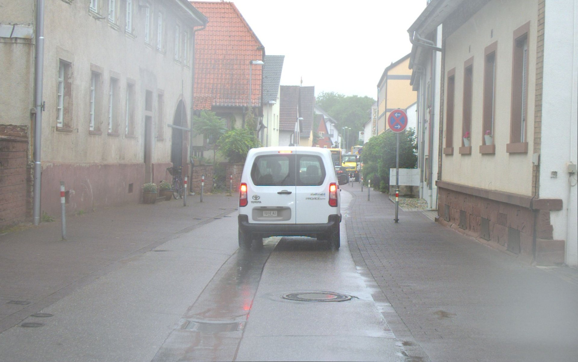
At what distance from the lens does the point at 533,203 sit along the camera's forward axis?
619 inches

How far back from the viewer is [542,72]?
15933 millimetres

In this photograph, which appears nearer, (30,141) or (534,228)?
(534,228)

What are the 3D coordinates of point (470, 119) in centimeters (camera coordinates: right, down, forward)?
(417, -130, 2350)

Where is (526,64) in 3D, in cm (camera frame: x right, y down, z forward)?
(400, -188, 1729)

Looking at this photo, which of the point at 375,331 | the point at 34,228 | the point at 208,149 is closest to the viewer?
the point at 375,331

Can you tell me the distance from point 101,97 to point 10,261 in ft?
42.3

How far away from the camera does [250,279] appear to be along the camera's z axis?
1734 cm

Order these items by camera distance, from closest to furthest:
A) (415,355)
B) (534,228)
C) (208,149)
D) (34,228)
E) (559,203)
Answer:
(415,355) < (559,203) < (534,228) < (34,228) < (208,149)

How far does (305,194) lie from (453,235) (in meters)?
5.77

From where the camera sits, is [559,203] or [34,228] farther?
[34,228]

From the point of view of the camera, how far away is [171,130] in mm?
35895

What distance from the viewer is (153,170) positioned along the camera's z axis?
3223 cm

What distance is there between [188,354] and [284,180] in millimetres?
9275

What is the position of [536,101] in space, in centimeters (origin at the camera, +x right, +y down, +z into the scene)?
(390, -118, 1616)

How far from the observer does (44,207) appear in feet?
68.1

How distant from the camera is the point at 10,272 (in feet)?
42.1

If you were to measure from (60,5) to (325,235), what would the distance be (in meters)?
8.89

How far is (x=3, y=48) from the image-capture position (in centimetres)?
2097

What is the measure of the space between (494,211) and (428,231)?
11.2 ft

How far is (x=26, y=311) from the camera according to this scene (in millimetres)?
9776

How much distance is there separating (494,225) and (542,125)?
160 inches

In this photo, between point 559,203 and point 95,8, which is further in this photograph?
point 95,8
